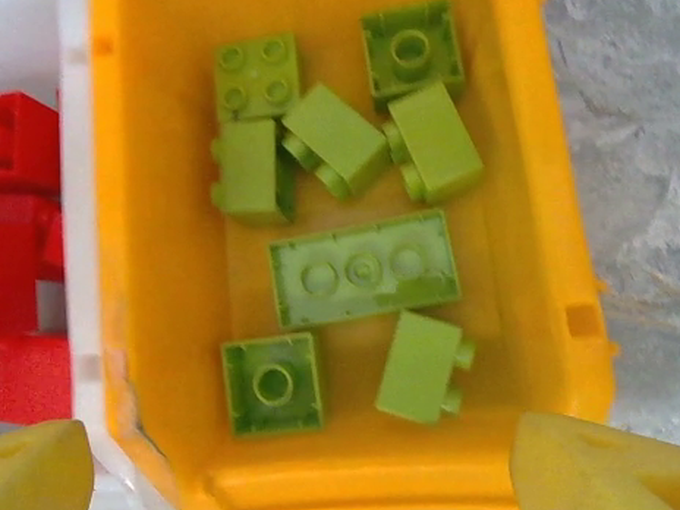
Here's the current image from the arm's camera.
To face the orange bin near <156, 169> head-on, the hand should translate 0.042 metres to the left and 0.014 metres up.
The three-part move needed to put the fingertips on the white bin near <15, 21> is 0.092 metres to the left, 0.054 metres up and 0.129 metres forward.
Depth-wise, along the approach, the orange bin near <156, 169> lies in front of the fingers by 0.094 metres.
